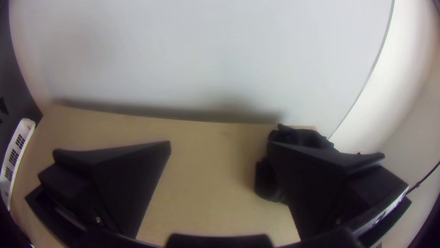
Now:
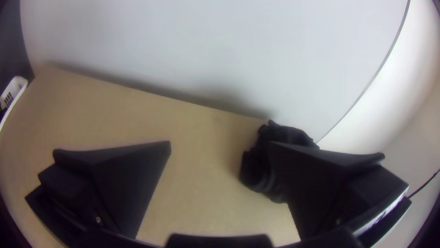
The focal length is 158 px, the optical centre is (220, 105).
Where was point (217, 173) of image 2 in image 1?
[232, 188]
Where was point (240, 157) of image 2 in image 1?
[253, 169]
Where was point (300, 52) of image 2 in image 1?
[298, 48]
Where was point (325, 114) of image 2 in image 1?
[336, 105]
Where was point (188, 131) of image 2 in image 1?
[198, 150]
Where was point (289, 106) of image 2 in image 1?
[298, 105]
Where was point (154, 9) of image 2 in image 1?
[143, 34]
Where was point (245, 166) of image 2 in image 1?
[259, 178]
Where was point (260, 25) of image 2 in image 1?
[251, 30]
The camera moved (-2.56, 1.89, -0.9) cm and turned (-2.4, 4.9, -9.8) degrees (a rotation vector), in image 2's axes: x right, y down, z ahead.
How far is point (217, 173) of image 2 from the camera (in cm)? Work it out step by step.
Match in image 1: (232, 188)
Lens distortion: too large to triangulate
Depth ≈ 33.7 cm
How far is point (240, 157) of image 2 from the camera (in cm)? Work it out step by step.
Match in image 1: (253, 169)
Lens distortion: too large to triangulate
Depth ≈ 38.0 cm
